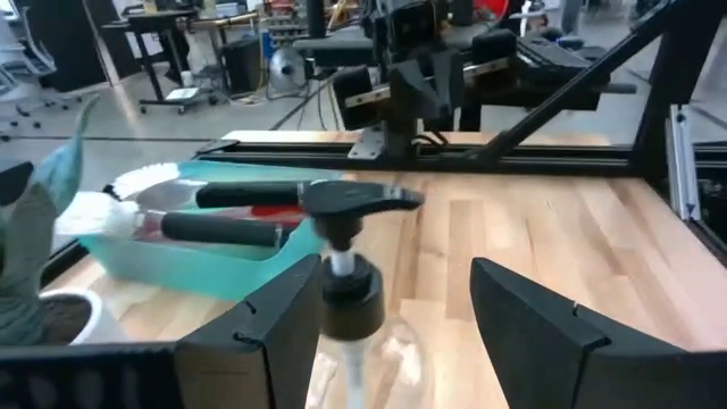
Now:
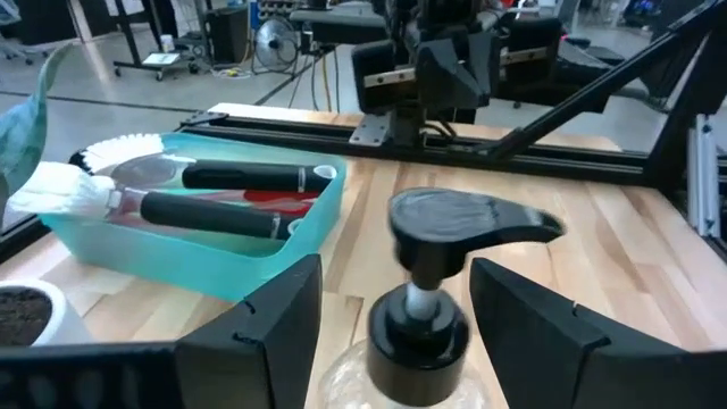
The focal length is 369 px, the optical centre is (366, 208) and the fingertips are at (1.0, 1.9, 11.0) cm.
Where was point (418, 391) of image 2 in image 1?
[350, 328]
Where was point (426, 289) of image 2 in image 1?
[343, 250]
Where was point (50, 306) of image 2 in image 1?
[90, 311]
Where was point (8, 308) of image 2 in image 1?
[57, 311]
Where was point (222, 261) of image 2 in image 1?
[231, 268]
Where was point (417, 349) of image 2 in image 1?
[346, 297]
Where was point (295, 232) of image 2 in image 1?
[292, 237]
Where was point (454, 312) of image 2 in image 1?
[372, 268]
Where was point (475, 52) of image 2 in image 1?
[437, 69]
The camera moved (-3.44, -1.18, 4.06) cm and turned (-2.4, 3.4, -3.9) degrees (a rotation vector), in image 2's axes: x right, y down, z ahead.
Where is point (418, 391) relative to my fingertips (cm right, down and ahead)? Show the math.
Match in image 1: (350, 328)
Lens distortion: small
With the camera's turn undone = (350, 328) rotated by (2.4, -3.4, 3.9) degrees = (321, 310)
Parallax in x = 321 - 418 = -97 px
Pixels from centre = 321 - 366 = -45 px
Depth = (focal length * move right - pixels from centre * move ahead) / parallax = (369 * (-3.44) - (-45) * 4.06) / (-97) = (-1269.36 - (-182.7)) / (-97) = -1086.66 / (-97) = 11.2 cm
Right of the camera = (x - centre x) * depth / focal length = (418 - 366) * 11.2 / 369 = 1.6 cm
Down from the camera = (y - centre y) * depth / focal length = (391 - 208) * 11.2 / 369 = 5.6 cm
From the fingertips = (right, down, depth) - fingertips = (1.6, 5.6, 11.2) - (1.0, 1.9, 11.0) = (0.6, 3.7, 0.2) cm
Between the fingers? no
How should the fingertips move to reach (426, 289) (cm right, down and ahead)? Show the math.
Match in image 1: (343, 250)
Lens distortion: small
With the camera's turn undone = (343, 250) rotated by (2.4, -3.4, 3.9) degrees = (319, 232)
Parallax in x = 319 - 426 = -107 px
Pixels from centre = 319 - 366 = -47 px
Depth = (focal length * move right - pixels from centre * move ahead) / parallax = (369 * (-3.44) - (-47) * 4.06) / (-107) = (-1269.36 - (-190.82)) / (-107) = -1078.54 / (-107) = 10.1 cm
Right of the camera = (x - centre x) * depth / focal length = (426 - 366) * 10.1 / 369 = 1.6 cm
Down from the camera = (y - centre y) * depth / focal length = (289 - 208) * 10.1 / 369 = 2.2 cm
From the fingertips = (right, down, depth) - fingertips = (1.6, 2.2, 10.1) - (1.0, 1.9, 11.0) = (0.6, 0.3, -0.9) cm
Between the fingers? yes
